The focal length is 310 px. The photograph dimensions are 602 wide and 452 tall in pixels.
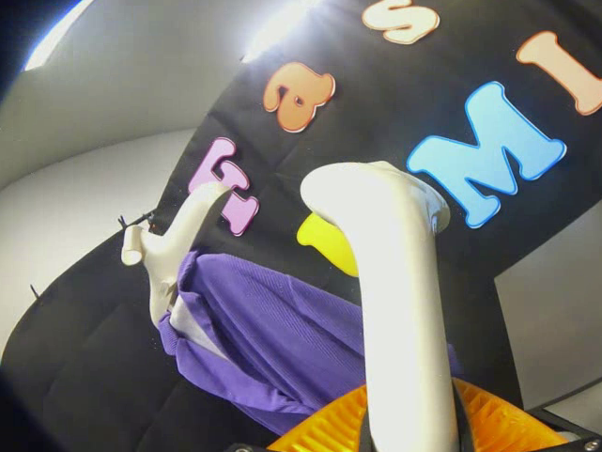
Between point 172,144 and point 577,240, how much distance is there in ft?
10.488

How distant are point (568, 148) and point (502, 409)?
80.2 centimetres

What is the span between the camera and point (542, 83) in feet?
1.712

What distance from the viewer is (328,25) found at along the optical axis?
0.779m

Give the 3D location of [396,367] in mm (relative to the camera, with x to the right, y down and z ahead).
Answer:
(31, 59, 97)

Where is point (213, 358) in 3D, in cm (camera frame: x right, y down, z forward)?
(-15.8, 22.9, 44.3)

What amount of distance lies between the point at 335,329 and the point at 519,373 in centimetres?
24.5

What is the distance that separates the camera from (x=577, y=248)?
32.4 cm

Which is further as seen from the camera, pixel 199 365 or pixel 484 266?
pixel 484 266

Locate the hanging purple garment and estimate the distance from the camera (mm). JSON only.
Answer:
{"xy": [271, 343], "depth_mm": 370}

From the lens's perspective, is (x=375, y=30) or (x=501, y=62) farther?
(x=375, y=30)

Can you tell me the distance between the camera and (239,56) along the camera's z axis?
2.638 meters

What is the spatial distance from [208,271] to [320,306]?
155mm

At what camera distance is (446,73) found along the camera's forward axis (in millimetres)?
653

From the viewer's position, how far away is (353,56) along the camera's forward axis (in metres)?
0.770

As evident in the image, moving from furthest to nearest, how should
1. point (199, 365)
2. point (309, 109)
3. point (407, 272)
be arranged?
point (309, 109) > point (199, 365) > point (407, 272)

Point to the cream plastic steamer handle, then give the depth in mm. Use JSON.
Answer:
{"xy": [398, 323], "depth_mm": 107}

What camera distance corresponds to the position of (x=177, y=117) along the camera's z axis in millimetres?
2865

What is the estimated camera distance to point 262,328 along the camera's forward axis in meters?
0.373
